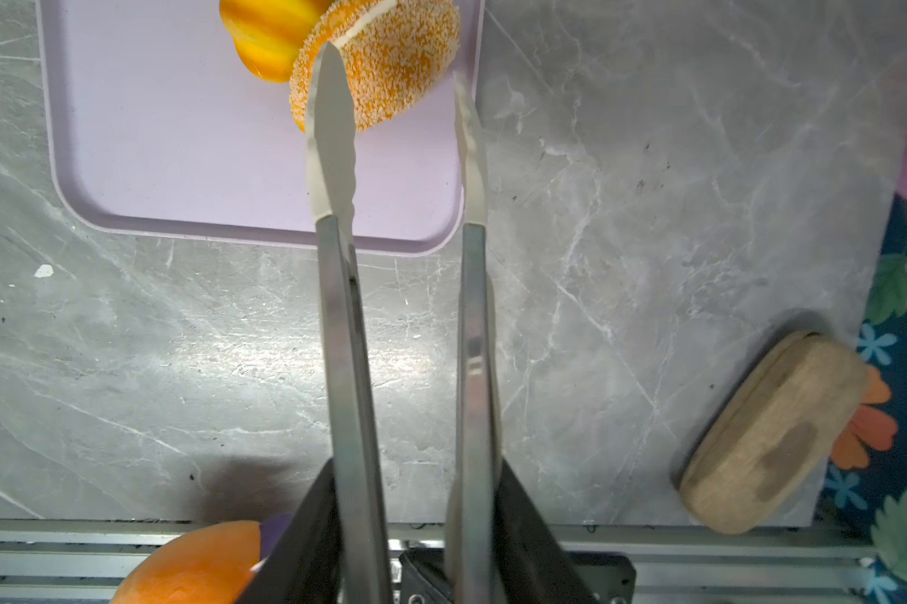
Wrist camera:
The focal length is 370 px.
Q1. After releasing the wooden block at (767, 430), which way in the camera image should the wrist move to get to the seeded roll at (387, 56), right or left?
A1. left

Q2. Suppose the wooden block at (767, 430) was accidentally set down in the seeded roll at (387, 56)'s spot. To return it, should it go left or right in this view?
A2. right

